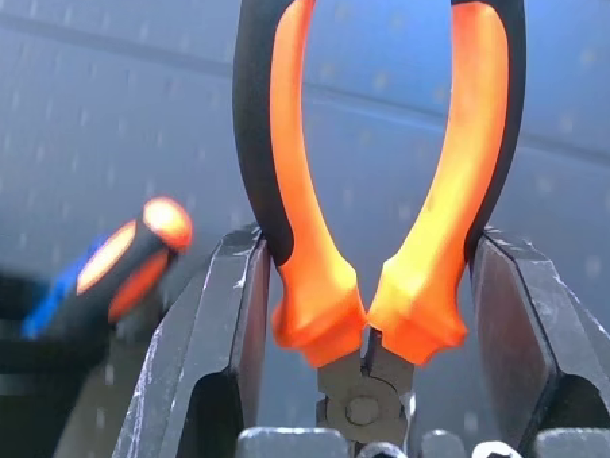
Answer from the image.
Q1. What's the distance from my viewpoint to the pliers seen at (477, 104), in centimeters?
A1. The pliers seen at (477, 104) sits about 11 cm away.

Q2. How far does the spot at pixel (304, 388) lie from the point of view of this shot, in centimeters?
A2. 24 cm, roughly.

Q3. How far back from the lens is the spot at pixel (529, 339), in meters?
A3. 0.10 m or so.

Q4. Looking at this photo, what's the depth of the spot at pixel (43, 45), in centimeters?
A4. Its depth is about 30 cm.

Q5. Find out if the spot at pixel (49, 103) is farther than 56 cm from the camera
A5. No

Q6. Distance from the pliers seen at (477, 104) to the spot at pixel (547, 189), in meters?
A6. Around 0.11 m, point to point.

